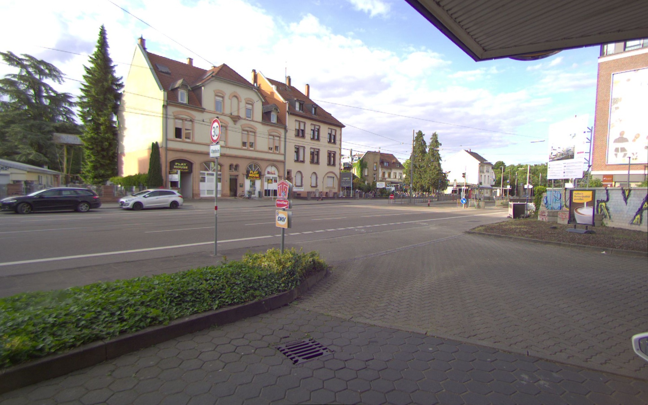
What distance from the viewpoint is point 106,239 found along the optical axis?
408 inches

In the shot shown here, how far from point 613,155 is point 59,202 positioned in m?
45.6

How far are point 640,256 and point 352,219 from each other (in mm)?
12191

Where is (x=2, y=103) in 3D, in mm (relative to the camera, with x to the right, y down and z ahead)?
(-58448, -17536, 59879)

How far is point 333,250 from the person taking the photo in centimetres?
954

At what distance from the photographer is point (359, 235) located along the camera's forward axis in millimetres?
12880

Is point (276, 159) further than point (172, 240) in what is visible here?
Yes

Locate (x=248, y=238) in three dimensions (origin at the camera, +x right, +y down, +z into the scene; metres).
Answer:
(-2.68, 1.10, 11.41)

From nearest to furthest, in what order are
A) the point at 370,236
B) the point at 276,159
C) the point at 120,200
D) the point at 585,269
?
the point at 585,269 → the point at 370,236 → the point at 120,200 → the point at 276,159

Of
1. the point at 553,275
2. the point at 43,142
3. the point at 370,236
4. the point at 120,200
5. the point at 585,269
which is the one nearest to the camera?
the point at 553,275

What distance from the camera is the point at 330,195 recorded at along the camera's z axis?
1890 inches

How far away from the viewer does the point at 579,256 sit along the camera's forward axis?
26.3 feet

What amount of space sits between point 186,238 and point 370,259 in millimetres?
6330

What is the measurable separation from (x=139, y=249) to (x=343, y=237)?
6.55 metres

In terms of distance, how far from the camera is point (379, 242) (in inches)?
439

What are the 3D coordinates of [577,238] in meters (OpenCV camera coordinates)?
(7.56, 0.96, 10.01)

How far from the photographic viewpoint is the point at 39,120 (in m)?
61.5

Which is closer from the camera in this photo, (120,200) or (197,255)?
(197,255)

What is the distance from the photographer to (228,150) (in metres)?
38.1

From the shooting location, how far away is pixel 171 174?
105ft

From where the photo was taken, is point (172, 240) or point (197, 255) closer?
point (197, 255)

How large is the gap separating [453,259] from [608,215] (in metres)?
12.8

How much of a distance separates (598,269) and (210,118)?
9.20 m
